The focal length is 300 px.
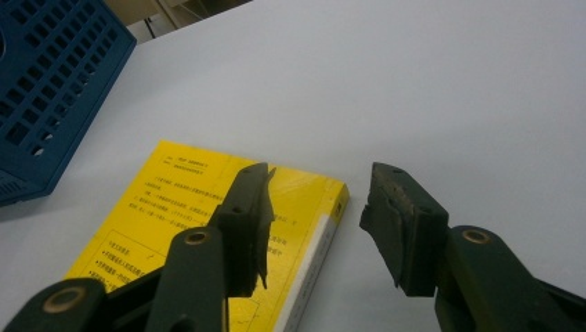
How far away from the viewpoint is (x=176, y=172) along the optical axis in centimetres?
20.0

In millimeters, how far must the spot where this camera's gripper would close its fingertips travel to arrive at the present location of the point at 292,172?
58

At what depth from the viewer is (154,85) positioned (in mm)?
332

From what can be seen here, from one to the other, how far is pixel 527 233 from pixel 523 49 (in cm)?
12.2

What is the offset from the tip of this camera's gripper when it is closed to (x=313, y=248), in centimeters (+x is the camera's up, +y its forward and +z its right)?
(-3.2, 2.9, 0.1)

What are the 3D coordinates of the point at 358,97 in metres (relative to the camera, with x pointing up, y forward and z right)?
(0.048, 0.209, 0.046)

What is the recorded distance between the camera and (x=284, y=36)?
0.958 ft

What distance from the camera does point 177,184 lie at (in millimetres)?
193

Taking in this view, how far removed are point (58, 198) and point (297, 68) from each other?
0.244 metres

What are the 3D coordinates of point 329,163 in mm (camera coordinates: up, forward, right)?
(1, 185, 23)

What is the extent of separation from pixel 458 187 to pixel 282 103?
5.41 inches

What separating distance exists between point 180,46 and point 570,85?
1.209ft

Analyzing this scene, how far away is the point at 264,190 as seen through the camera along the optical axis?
0.092 meters

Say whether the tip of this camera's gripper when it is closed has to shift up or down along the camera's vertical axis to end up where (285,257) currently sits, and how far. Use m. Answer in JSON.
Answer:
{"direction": "down", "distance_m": 0.037}

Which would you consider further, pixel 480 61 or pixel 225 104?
pixel 225 104

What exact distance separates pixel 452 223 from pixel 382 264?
3.8cm

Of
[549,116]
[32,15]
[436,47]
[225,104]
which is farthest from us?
[32,15]

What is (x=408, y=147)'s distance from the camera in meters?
0.172

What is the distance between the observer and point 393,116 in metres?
0.188

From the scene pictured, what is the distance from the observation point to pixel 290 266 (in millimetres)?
140

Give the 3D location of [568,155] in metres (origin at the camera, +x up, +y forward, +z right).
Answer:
(0.005, 0.139, 0.129)

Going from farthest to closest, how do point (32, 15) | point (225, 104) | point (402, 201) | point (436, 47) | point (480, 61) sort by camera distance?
point (32, 15) > point (225, 104) > point (436, 47) > point (480, 61) > point (402, 201)

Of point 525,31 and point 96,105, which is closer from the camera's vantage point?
point 525,31

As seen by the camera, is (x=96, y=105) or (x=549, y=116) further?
(x=96, y=105)

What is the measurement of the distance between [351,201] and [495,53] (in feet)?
0.441

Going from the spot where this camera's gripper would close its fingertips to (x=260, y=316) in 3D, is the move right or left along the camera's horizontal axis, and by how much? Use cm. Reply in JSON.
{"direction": "left", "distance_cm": 2.3}

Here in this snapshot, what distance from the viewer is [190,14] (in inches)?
65.58
